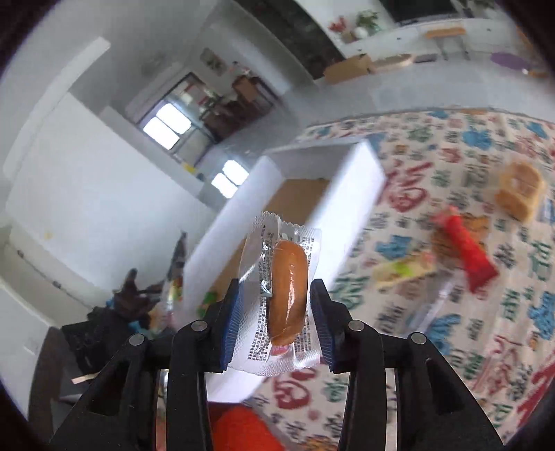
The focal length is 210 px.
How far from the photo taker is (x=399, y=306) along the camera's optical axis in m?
0.226

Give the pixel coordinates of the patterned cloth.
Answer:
[486, 312]

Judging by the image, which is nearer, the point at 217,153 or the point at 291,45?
the point at 291,45

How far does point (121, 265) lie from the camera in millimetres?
1797

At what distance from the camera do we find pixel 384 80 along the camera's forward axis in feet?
5.319

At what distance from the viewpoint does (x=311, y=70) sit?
2622 millimetres

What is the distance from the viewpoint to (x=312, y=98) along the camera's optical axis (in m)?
2.544

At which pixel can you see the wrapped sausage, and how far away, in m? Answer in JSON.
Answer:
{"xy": [288, 291], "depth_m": 0.110}

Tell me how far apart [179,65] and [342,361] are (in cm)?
588.0

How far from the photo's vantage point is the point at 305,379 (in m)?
0.248

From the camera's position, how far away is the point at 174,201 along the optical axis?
2.024 m

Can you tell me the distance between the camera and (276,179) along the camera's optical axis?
0.588 m

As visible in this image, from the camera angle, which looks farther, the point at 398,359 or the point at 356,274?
the point at 356,274

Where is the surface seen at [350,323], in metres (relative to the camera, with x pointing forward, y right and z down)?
(0.074, 0.029, 0.036)

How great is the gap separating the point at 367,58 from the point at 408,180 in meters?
2.640

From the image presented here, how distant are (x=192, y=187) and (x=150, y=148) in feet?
3.224

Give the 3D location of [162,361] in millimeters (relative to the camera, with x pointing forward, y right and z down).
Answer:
(63, -43, 51)

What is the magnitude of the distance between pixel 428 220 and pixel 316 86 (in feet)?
11.196

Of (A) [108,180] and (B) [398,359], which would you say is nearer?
(B) [398,359]
